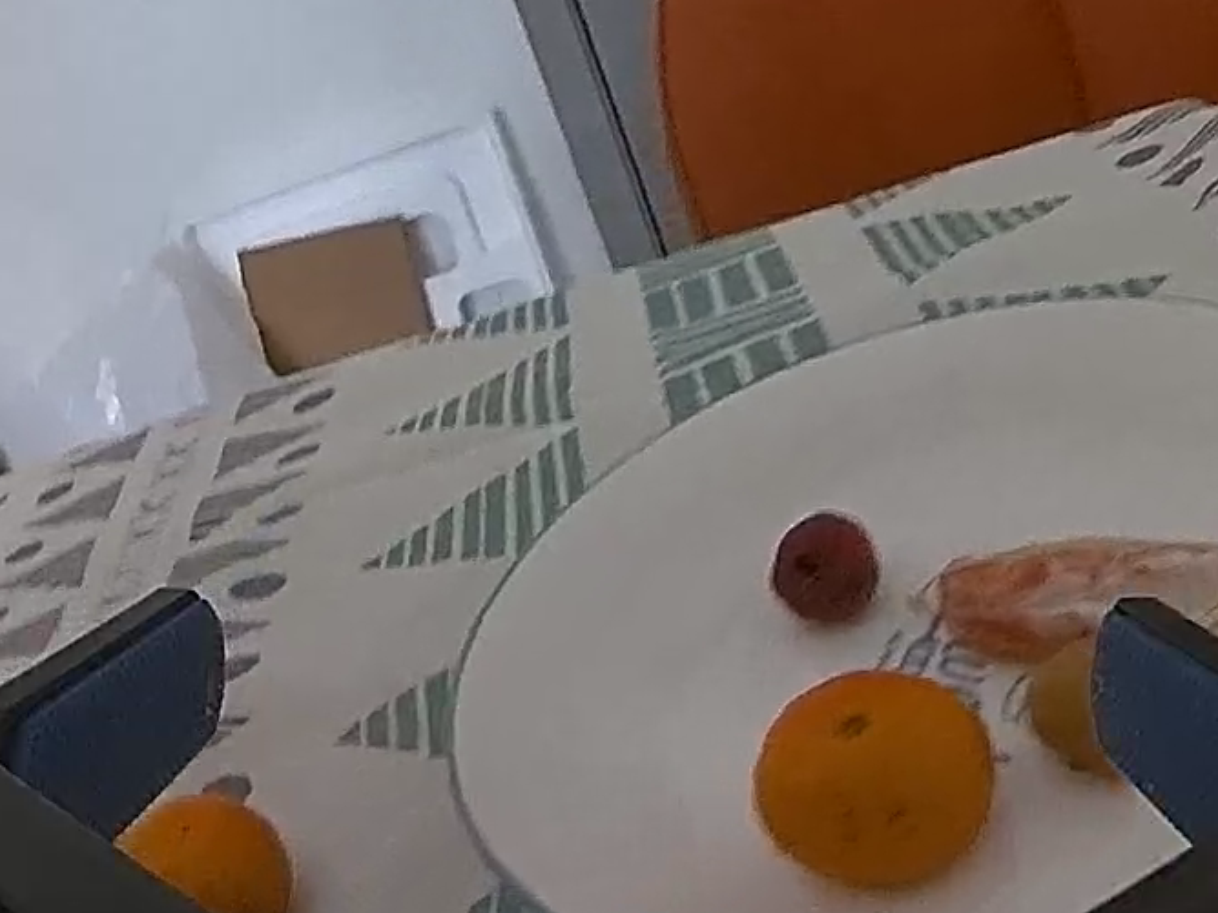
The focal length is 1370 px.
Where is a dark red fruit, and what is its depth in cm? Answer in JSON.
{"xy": [828, 574], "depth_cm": 29.2}
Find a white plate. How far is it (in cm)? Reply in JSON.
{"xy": [626, 673], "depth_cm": 28.6}
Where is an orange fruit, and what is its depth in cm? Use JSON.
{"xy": [868, 773], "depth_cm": 21.4}
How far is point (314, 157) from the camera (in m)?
1.742
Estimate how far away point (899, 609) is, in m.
0.295
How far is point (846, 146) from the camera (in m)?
0.716
